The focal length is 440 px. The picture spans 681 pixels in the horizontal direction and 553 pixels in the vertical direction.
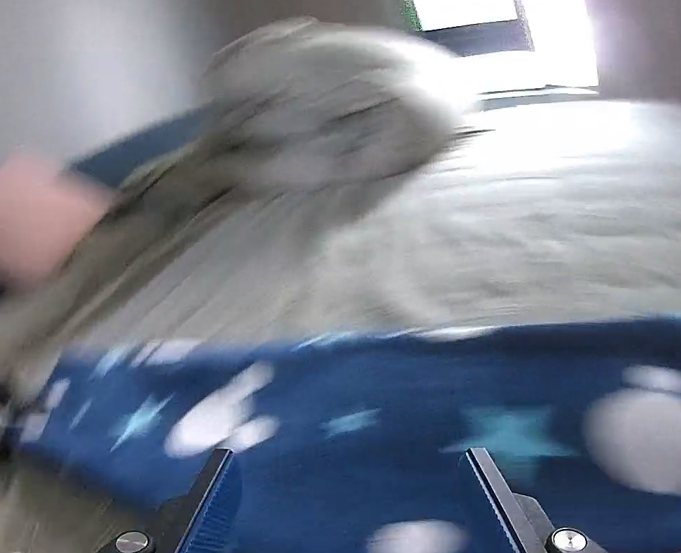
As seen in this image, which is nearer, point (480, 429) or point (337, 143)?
point (480, 429)

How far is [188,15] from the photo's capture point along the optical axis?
1921mm

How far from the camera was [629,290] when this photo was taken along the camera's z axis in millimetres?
354

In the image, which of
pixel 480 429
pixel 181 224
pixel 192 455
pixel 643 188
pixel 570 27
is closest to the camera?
pixel 480 429

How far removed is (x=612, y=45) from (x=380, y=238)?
201.1 cm

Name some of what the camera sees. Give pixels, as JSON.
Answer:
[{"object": "pants", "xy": [489, 412]}]

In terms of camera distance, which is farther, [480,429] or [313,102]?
[313,102]

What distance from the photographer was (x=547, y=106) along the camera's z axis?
1250mm

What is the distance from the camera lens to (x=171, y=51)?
1822 mm

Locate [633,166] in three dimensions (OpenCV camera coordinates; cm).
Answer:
(50.1, -21.1, 61.9)

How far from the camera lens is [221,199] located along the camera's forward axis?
1.161 m

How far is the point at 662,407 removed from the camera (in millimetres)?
181

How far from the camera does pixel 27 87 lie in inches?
45.72

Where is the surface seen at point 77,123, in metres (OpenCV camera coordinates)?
(-0.984, -0.621, 1.371)

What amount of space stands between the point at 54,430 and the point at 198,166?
0.961 meters

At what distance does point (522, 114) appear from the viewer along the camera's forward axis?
119.7cm

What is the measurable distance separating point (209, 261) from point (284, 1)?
204.8 centimetres

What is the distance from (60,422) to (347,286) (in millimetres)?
359
